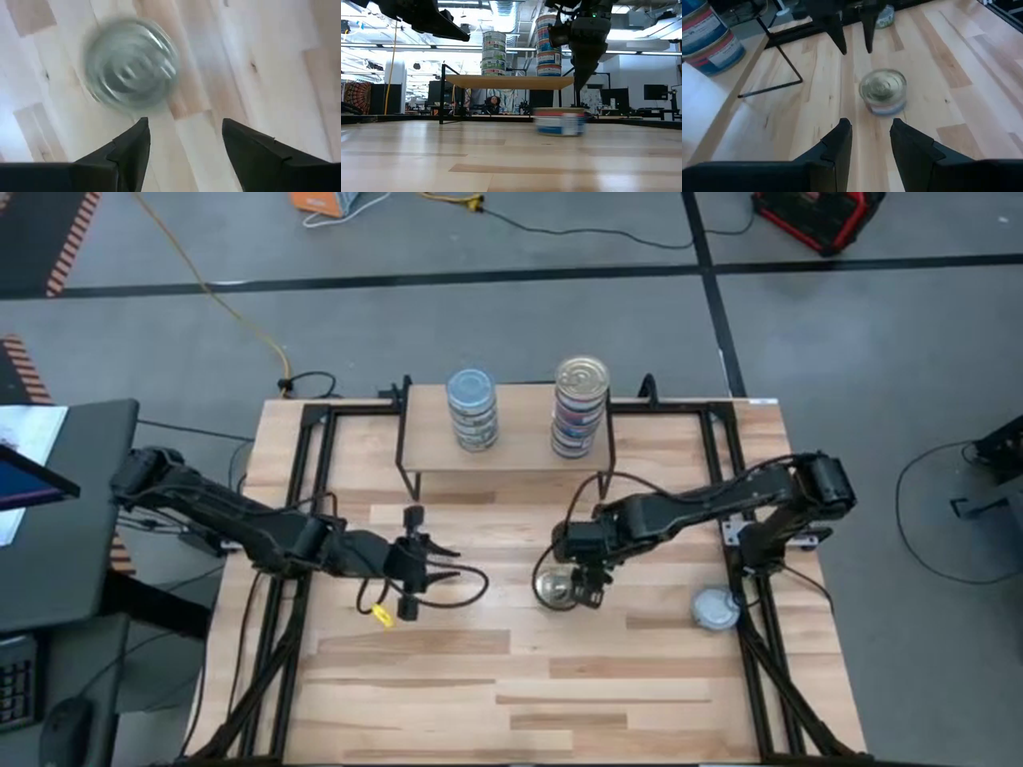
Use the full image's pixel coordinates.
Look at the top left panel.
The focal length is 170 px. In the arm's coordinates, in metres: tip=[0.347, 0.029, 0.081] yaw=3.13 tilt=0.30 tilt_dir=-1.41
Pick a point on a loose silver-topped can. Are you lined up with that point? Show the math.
Loose silver-topped can: at (132, 64)
Going straight down, the gripper lands at: (187, 109)
Error right in the image ≈ -0.061 m
Error up in the image ≈ 0.050 m
Image right, in the arm's axes = (cos(yaw), sin(yaw)) = (cos(3.13), sin(3.13)) = (-1.000, 0.012)
Image up, in the arm's axes = (-sin(yaw), cos(yaw)) = (-0.012, -1.000)
Move = error right * image right + error up * image up = -0.061 * (-1.000, 0.012) + 0.050 * (-0.012, -1.000) = (0.060, -0.051) m
Goal = tip + move = (0.347, 0.029) + (0.060, -0.051) = (0.407, -0.022) m
Distance to move = sqrt(0.060^2 + (-0.051)^2) = 0.079 m
Lined up (within 0.02 m)? 0.079 >= 0.02, so no
